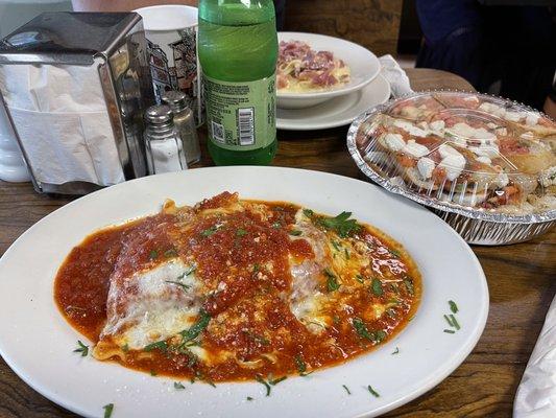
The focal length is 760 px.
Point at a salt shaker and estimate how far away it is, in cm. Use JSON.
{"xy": [184, 123], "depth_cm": 80.1}
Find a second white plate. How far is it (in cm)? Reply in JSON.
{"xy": [335, 109], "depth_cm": 90.6}
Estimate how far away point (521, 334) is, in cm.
65.9
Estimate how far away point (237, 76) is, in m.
0.767
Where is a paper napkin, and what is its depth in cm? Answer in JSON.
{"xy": [394, 76], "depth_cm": 97.0}
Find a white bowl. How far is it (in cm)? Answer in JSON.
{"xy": [341, 51], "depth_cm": 99.5}
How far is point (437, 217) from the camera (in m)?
0.717
